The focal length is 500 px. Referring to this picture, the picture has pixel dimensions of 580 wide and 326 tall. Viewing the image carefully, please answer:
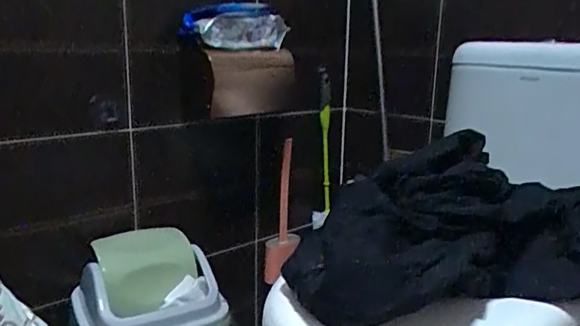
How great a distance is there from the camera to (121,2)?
37.14 inches

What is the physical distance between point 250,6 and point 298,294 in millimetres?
603

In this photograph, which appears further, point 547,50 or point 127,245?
point 127,245

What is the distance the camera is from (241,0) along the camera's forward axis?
1.012 meters

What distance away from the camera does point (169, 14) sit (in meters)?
0.992

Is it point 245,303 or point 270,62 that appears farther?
point 245,303

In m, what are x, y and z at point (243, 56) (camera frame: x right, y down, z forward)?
(-0.095, -0.217, 1.022)

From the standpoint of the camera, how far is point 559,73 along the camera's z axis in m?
0.840

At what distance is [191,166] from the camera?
1219 mm

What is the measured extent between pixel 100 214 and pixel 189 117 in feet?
0.892

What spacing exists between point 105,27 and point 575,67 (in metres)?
0.820

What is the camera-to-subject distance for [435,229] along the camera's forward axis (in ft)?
1.948

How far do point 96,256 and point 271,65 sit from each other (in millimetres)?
506

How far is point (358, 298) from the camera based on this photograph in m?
0.553

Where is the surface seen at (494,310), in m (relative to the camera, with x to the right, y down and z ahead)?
(0.237, 0.171, 0.579)

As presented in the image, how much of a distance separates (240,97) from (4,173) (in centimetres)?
47.4

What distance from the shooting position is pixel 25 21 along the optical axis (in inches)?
34.28

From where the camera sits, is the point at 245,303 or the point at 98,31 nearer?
the point at 98,31

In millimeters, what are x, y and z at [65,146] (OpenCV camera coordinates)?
(-434, -31, 965)

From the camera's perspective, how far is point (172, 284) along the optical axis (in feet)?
2.913

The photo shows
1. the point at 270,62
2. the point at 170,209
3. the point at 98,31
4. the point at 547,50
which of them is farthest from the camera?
the point at 170,209

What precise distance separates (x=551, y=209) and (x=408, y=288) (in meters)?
0.259

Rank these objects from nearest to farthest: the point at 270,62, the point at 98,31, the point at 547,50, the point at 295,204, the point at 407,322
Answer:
the point at 407,322
the point at 547,50
the point at 98,31
the point at 270,62
the point at 295,204
